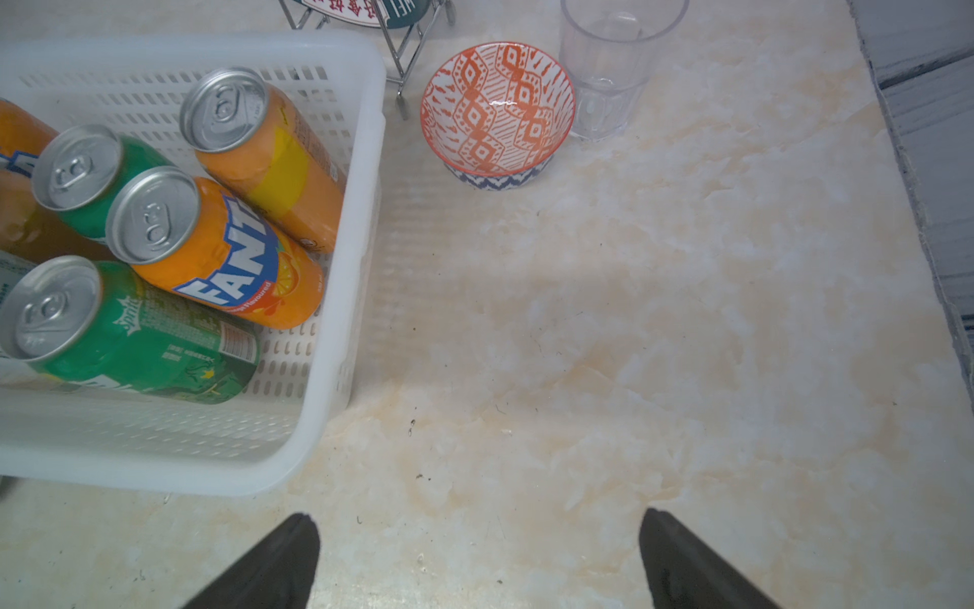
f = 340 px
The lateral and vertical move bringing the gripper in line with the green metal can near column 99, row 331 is 18.8 centimeters to the left and 0.9 centimeters up.
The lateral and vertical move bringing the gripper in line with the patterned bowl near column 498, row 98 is 1.3 centimeters to the right and 11.6 centimeters up.
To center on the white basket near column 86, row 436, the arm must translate left.
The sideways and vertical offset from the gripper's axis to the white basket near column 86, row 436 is 21.2 centimeters to the left and 4.5 centimeters down.
